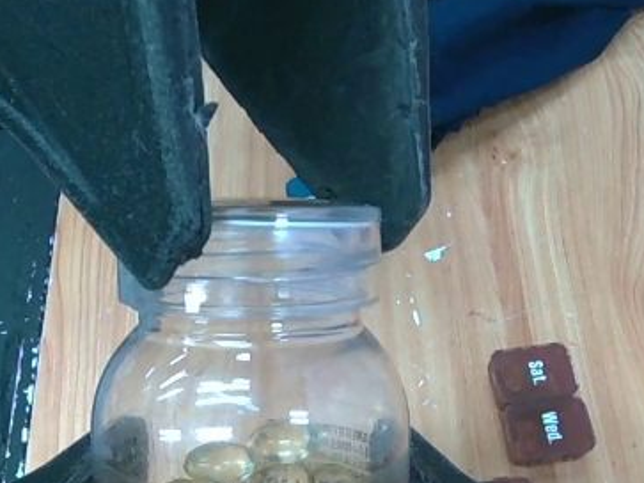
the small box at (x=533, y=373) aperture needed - 27 millimeters
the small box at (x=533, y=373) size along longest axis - 41 millimeters
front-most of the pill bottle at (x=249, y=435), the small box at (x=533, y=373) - The pill bottle
